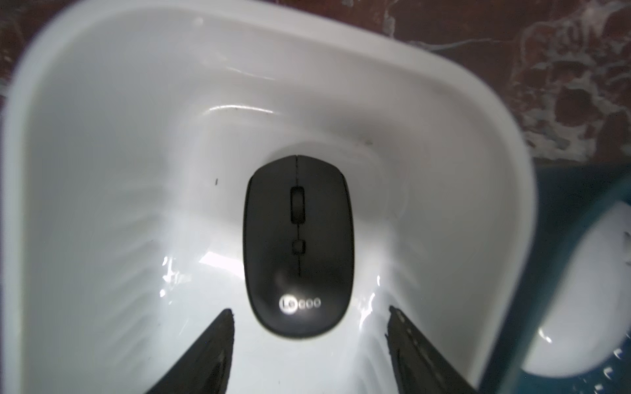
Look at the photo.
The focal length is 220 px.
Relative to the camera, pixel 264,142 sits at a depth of 12.2 centimeters.
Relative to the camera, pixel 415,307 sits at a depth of 11.6 centimeters.
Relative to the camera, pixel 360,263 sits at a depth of 13.9 centimeters.
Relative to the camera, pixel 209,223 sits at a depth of 13.0 centimeters.
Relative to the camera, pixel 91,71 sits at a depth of 7.8 centimeters.
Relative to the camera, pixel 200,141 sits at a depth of 11.9 centimeters.
